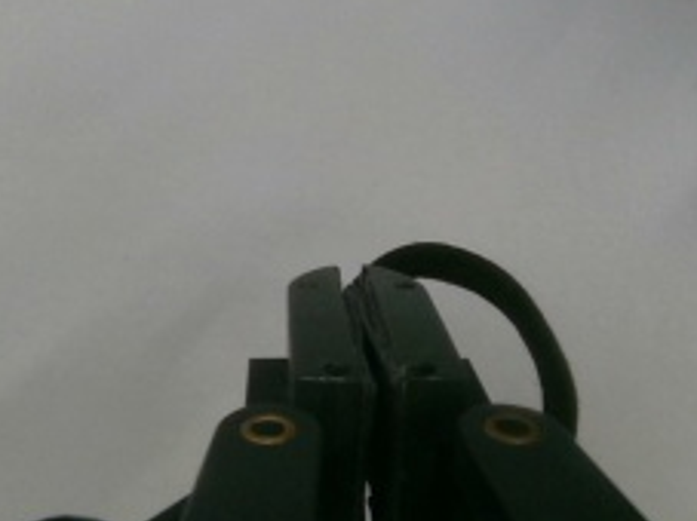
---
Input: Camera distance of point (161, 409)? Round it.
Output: about 15 centimetres
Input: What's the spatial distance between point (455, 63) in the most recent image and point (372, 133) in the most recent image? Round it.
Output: about 4 centimetres
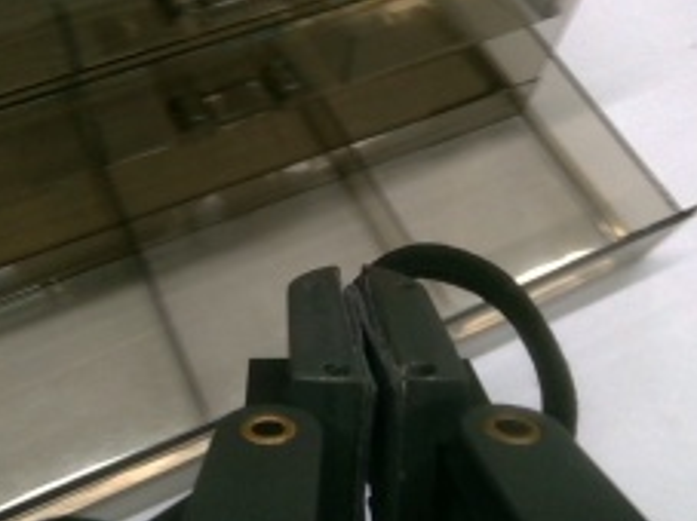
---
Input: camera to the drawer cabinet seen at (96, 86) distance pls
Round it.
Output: about 15 centimetres
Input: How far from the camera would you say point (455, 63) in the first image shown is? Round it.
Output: about 22 centimetres
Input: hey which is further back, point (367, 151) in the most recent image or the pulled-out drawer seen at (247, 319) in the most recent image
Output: point (367, 151) in the most recent image
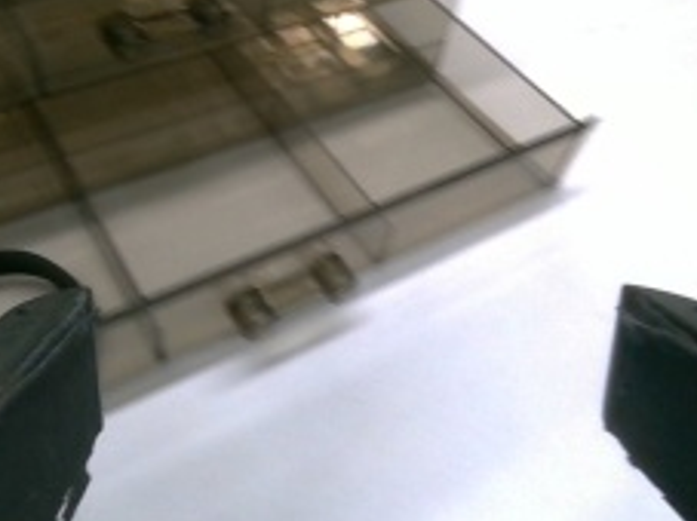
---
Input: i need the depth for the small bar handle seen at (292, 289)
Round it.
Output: about 18 centimetres
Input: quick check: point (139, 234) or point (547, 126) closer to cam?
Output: point (139, 234)
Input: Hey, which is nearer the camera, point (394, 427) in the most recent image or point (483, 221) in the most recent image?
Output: point (394, 427) in the most recent image
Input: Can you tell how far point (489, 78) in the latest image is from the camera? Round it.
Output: about 25 centimetres
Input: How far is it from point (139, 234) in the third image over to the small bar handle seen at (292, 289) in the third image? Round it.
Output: about 6 centimetres
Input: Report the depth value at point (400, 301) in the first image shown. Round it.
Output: about 9 centimetres
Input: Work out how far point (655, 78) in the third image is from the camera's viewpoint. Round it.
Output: about 30 centimetres
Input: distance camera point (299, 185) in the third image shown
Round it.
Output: about 23 centimetres
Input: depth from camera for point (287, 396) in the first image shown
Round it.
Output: about 8 centimetres
